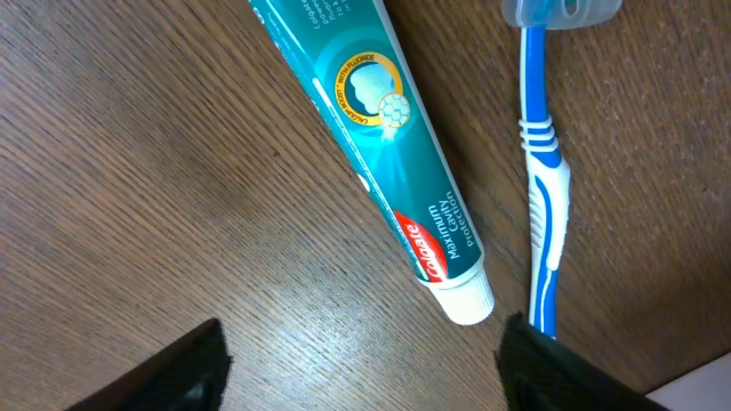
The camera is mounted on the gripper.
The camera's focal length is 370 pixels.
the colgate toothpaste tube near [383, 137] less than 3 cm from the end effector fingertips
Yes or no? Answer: no
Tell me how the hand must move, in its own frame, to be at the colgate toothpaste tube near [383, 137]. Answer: right 0.5 cm / up 4.9 cm / forward 1.2 cm
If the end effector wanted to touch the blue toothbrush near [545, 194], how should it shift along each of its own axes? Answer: right 5.2 cm / up 2.8 cm / forward 2.6 cm
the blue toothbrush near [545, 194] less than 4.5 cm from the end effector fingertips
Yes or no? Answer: no
